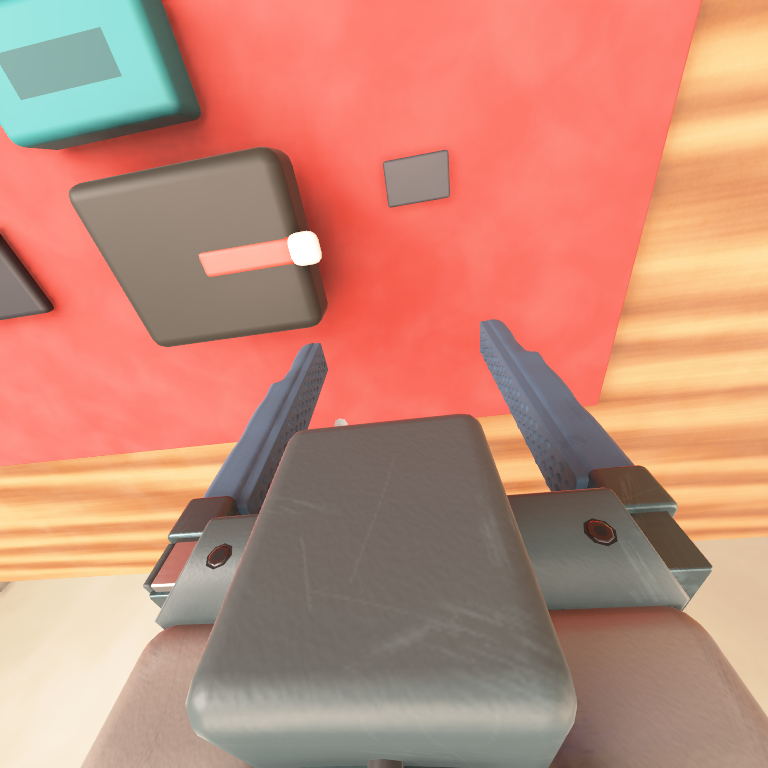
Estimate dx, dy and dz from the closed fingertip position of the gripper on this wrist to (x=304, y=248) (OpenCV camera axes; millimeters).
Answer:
(-48, -48, -8)

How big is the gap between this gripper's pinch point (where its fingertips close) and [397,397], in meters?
0.116

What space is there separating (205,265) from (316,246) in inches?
2.42

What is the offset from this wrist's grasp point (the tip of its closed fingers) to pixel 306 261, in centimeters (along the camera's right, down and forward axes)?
(-4.8, -4.3, -0.4)

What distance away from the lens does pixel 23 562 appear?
46.5cm

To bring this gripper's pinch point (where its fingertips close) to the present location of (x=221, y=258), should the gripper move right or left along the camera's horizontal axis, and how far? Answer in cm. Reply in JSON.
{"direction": "left", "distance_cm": 9.3}

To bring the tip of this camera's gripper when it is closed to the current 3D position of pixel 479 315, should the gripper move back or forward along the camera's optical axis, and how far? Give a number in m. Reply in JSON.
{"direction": "forward", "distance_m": 0.070}

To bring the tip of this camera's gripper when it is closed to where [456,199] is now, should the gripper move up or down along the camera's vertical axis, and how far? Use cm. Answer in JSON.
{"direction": "up", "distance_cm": 9.4}

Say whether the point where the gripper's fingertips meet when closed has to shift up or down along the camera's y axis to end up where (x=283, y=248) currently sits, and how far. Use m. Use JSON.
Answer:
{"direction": "up", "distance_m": 0.050}

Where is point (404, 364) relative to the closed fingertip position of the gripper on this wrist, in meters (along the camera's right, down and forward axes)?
(0.008, 0.004, 0.094)

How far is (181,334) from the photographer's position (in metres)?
0.193

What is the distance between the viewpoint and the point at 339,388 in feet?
0.904

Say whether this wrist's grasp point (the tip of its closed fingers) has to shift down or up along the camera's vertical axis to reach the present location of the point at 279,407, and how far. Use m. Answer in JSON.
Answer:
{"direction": "down", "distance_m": 0.028}

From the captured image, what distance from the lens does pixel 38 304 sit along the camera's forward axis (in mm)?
230

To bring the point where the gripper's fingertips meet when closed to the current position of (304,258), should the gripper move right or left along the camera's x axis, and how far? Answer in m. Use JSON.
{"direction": "left", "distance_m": 0.049}

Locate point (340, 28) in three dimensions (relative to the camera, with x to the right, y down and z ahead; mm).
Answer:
(-22, -176, 158)

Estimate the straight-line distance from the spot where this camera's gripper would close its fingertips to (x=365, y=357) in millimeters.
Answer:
94

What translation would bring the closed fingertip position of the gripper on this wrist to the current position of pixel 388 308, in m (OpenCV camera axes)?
(-0.005, -0.036, 0.068)
